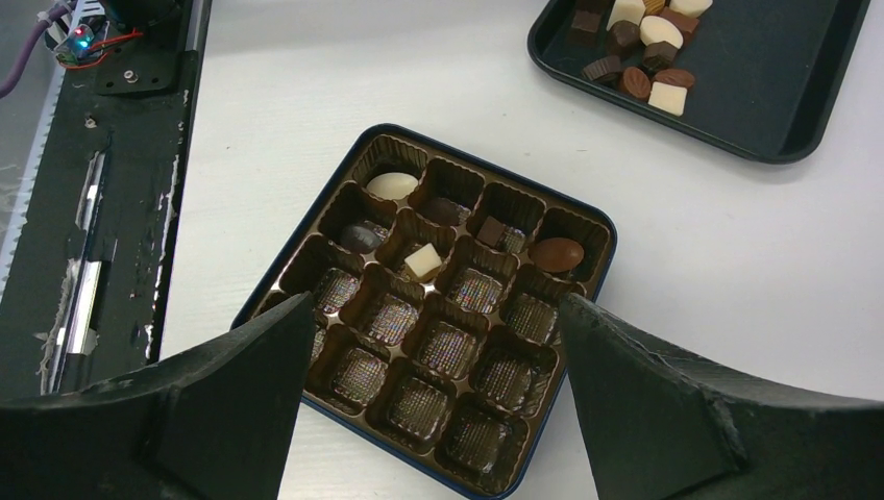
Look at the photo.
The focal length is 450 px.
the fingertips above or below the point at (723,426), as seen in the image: above
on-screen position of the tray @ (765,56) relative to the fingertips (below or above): above
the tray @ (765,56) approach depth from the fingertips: 11.8 in
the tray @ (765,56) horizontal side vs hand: right
